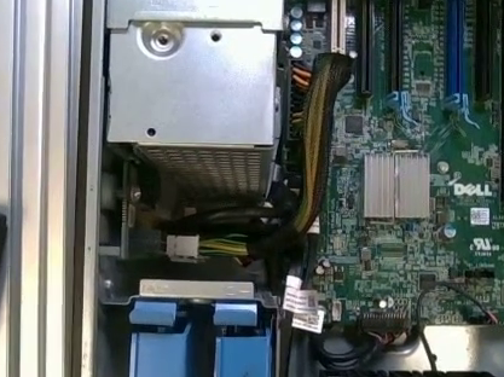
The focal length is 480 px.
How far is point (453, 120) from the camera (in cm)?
32.2
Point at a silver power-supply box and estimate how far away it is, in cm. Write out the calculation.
Location: (193, 22)
Edge pixels: (109, 77), (276, 77)
Size in the image = 276 - 109 = 167 px
Real size ~ 6.2 cm
Depth = focal length * real size / size in the image = 480 * 6.2 / 167 = 17.8 cm
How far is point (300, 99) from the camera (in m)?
0.29
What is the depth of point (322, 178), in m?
0.24
